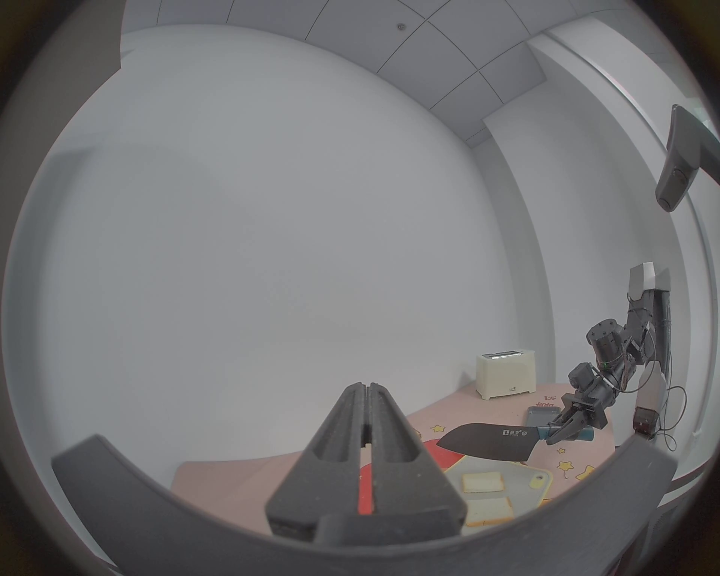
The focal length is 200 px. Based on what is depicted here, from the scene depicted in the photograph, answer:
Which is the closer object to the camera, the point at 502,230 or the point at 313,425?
the point at 313,425

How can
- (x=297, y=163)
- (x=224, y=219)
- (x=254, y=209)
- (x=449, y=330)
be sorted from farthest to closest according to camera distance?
(x=449, y=330) → (x=297, y=163) → (x=254, y=209) → (x=224, y=219)

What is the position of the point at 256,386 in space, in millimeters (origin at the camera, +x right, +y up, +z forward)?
(-233, -222, 378)

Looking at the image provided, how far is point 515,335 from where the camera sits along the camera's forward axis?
1.305 meters

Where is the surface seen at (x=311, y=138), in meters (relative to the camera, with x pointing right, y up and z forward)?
(-0.179, 0.543, 0.595)

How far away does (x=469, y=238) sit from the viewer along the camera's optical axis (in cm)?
110.2

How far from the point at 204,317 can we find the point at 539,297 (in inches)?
78.82

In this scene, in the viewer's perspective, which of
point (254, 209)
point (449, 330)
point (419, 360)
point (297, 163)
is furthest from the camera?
point (449, 330)

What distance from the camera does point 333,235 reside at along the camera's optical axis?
0.567 m

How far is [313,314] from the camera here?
49.0 cm

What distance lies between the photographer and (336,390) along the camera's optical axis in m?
0.478

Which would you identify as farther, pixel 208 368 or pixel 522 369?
pixel 522 369

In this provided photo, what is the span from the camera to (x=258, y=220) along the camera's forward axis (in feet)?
1.480

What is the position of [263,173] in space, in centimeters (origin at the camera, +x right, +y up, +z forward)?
(-28.0, 32.7, 47.6)

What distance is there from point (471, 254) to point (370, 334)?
873 mm

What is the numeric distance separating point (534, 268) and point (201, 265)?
2034 mm

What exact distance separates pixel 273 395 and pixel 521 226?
2079 mm

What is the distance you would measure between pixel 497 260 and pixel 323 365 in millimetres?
1497

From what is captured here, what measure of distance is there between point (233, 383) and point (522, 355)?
920 mm

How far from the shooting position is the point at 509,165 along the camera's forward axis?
4.157 ft

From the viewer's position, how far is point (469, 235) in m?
1.105

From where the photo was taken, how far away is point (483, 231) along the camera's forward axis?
1277 mm

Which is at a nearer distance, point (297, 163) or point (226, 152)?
point (226, 152)
